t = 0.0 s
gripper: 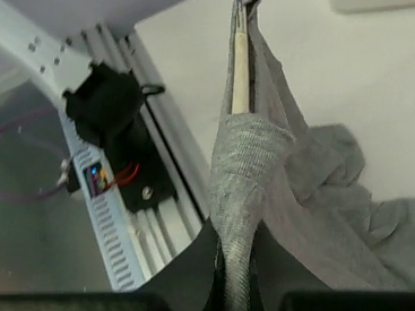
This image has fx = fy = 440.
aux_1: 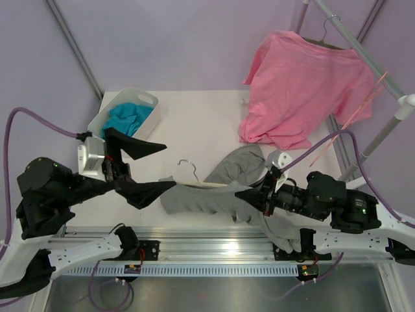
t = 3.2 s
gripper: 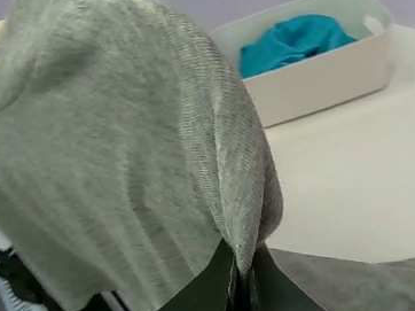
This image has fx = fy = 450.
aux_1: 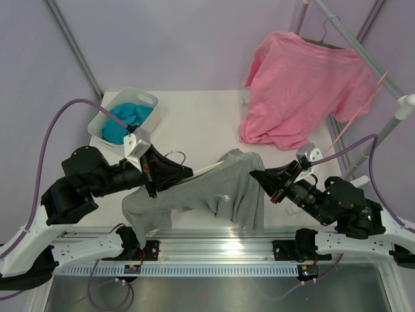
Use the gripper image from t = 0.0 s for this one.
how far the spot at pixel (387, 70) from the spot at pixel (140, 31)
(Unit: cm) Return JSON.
{"estimate_cm": 42.0}
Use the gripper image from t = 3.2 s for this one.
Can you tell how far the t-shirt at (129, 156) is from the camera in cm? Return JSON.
{"estimate_cm": 15.7}
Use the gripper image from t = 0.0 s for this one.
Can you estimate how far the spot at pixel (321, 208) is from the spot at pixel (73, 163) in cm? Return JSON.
{"estimate_cm": 36.8}
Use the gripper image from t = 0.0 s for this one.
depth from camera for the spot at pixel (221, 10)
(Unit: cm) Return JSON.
{"estimate_cm": 76.4}
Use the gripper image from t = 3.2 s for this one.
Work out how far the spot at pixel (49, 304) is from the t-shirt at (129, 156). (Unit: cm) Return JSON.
{"estimate_cm": 47.4}
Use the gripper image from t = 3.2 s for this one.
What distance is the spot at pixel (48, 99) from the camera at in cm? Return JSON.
{"estimate_cm": 16.6}
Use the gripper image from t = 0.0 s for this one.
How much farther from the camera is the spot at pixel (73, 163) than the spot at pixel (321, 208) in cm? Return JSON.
{"estimate_cm": 17.5}
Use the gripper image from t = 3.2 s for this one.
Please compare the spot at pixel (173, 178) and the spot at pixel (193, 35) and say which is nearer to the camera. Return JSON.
{"estimate": "spot at pixel (193, 35)"}
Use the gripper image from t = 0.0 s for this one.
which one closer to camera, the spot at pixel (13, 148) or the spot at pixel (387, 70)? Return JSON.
{"estimate": "spot at pixel (387, 70)"}
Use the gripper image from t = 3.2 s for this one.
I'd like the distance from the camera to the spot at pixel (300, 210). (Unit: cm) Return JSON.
{"estimate_cm": 62.7}
